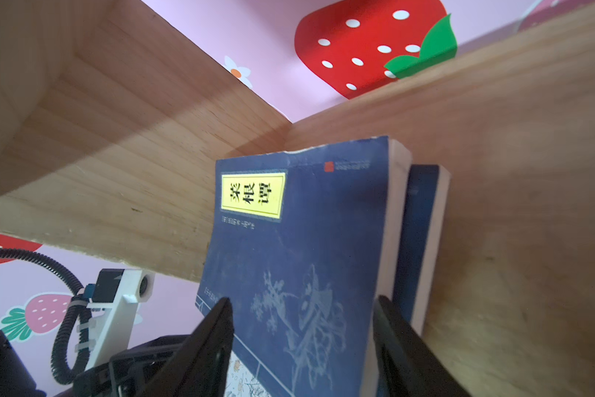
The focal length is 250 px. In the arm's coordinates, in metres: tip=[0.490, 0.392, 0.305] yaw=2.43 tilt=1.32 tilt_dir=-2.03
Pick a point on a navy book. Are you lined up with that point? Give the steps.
Navy book: at (300, 262)
Where the gripper would land if lowered straight down: (348, 328)
Offset right in the image: about -0.024 m
Offset up in the image: about 0.034 m
Image right, in the arm's axes = (cos(yaw), sin(yaw)) = (cos(2.43), sin(2.43)) = (-0.757, 0.653)
Image up, in the arm's axes = (-sin(yaw), cos(yaw)) = (-0.653, -0.757)
Move = offset right * image right + offset up * image up = -0.024 * (-0.757, 0.653) + 0.034 * (-0.653, -0.757) = (-0.004, -0.041) m
Goal = tip + move = (0.490, 0.392) + (-0.004, -0.041) = (0.486, 0.351) m
Distance to move = sqrt((-0.004)^2 + (-0.041)^2) = 0.041 m
Lined up (within 0.02 m)? 0.041 >= 0.02, so no
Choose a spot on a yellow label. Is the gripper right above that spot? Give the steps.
Yellow label: at (251, 192)
Where the gripper would land if lowered straight down: (348, 328)
Offset right in the image: about -0.062 m
Offset up in the image: about 0.095 m
Image right, in the arm's axes = (cos(yaw), sin(yaw)) = (cos(2.43), sin(2.43)) = (-0.757, 0.653)
Image up, in the arm's axes = (-sin(yaw), cos(yaw)) = (-0.653, -0.757)
Move = offset right * image right + offset up * image up = -0.062 * (-0.757, 0.653) + 0.095 * (-0.653, -0.757) = (-0.015, -0.112) m
Goal = tip + move = (0.490, 0.392) + (-0.015, -0.112) = (0.475, 0.280) m
Distance to move = sqrt((-0.015)^2 + (-0.112)^2) = 0.113 m
Lined up (within 0.02 m)? 0.113 >= 0.02, so no
